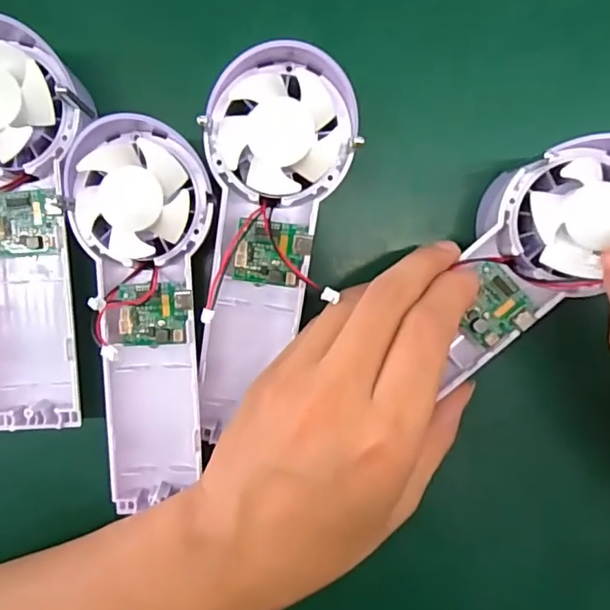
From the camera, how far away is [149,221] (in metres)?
0.218

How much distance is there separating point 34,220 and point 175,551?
0.153 m

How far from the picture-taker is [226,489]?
8.52 inches

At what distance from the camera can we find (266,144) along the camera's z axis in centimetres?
21.9

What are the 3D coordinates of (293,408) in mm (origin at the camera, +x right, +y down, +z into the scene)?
(-5, 39, 203)

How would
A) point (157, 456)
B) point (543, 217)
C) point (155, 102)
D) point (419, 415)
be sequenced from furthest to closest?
point (155, 102), point (157, 456), point (543, 217), point (419, 415)

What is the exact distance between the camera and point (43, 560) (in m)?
0.229

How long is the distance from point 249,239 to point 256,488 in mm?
104

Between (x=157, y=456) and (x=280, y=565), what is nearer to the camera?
(x=280, y=565)

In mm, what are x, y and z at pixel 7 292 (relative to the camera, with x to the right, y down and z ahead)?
(-137, -5, 236)

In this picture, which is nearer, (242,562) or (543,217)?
(242,562)

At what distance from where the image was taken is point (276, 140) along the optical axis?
21.8 centimetres

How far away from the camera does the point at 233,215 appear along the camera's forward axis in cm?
24.0

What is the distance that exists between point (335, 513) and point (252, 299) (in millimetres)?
103

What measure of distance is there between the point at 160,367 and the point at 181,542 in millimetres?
80

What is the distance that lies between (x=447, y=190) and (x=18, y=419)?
0.235 meters

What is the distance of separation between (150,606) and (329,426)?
102 mm

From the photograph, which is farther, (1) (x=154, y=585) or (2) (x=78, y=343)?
(2) (x=78, y=343)

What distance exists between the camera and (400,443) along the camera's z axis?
19.3 cm

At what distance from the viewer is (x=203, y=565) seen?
0.208 metres

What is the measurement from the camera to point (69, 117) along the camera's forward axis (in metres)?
0.231

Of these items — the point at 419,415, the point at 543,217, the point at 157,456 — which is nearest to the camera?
the point at 419,415

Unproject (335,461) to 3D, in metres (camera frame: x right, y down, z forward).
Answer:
(0.010, 0.055, 0.195)
